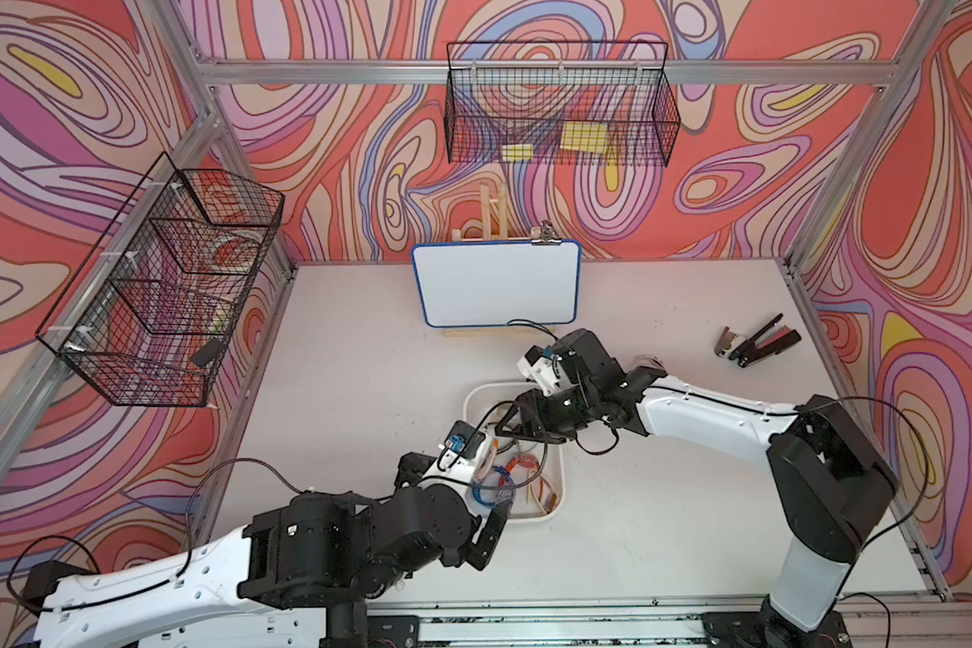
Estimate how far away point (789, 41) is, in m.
0.90
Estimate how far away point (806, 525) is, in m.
0.50
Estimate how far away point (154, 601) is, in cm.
43.1
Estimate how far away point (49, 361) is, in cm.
60.9
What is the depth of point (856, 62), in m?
0.91
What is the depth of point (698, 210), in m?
1.16
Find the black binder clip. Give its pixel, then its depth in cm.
(546, 237), 91.7 cm
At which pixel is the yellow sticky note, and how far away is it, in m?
(591, 136), 0.913 m
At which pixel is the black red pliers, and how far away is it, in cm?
(745, 349), 103.4 cm
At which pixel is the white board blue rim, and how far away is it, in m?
(459, 284), 0.988 m
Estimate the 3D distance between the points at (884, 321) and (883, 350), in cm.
5.5
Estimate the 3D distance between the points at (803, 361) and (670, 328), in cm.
26.4
